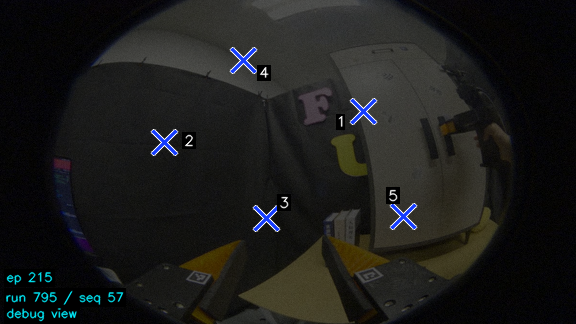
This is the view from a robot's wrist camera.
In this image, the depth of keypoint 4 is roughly 195 cm.
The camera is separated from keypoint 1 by 50 cm.
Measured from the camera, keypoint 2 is 62 cm away.
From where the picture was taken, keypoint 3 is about 111 cm away.
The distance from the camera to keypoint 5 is 39 cm.
